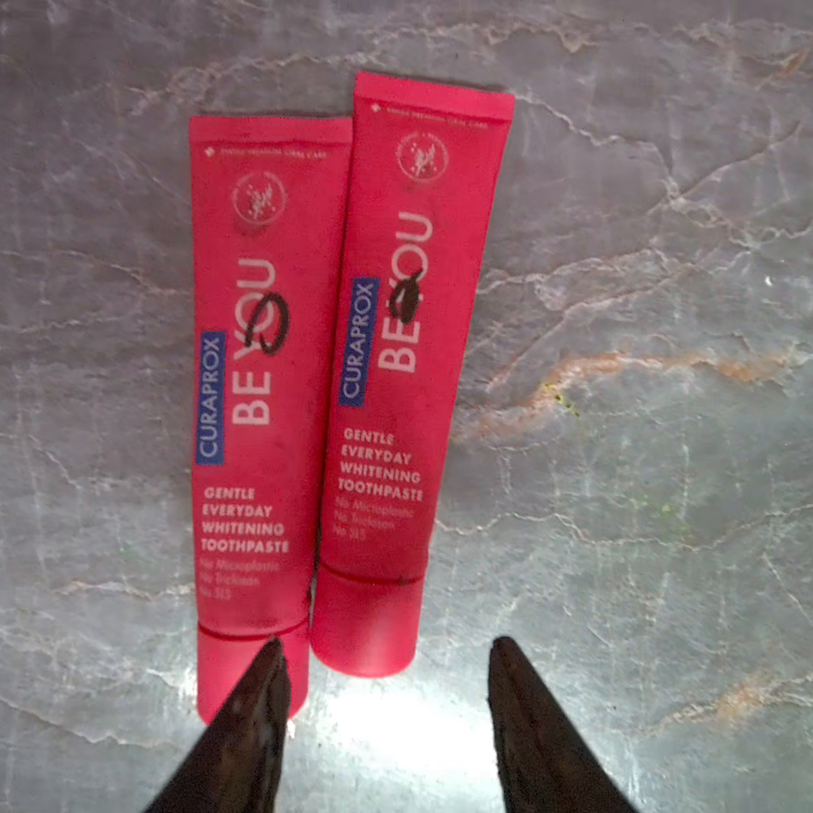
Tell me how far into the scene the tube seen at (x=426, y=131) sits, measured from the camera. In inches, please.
I'd say 5.1 in.
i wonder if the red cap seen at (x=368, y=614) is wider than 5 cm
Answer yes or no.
no
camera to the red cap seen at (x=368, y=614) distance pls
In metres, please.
0.112 m, roughly.
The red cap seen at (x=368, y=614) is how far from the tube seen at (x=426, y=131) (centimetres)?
Approximately 12.3 cm.
